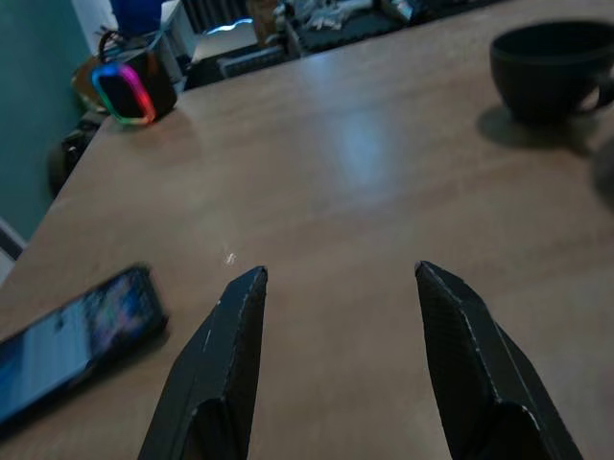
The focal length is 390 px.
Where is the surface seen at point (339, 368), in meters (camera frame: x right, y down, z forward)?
(0.014, 0.070, 0.200)

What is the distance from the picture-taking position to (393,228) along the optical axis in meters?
0.270

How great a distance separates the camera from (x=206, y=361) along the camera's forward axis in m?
0.068

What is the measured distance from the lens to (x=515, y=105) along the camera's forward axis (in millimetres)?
338

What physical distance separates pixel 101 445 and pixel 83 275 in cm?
15.3

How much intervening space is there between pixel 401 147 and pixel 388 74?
186 millimetres

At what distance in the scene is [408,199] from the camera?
291mm

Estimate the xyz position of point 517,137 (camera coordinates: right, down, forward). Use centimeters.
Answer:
(16.8, -7.5, 32.2)

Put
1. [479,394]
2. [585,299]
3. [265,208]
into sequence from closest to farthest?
[479,394]
[585,299]
[265,208]

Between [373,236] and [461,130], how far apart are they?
15.1 cm

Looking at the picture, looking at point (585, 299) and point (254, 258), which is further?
point (254, 258)

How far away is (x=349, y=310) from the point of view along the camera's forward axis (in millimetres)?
226

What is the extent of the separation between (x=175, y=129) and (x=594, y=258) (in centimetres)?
45.8

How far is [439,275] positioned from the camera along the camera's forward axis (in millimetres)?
93

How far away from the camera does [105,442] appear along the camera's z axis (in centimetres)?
19.9

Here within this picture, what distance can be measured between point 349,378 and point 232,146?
307 mm

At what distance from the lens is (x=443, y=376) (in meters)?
0.086

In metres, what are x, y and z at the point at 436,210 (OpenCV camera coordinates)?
(0.087, -0.013, 0.274)

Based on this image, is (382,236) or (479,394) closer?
(479,394)

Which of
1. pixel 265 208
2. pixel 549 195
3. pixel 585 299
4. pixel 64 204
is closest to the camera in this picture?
pixel 585 299

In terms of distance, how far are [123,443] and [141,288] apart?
100 millimetres

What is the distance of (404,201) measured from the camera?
0.952 feet

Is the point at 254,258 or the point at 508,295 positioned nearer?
the point at 508,295
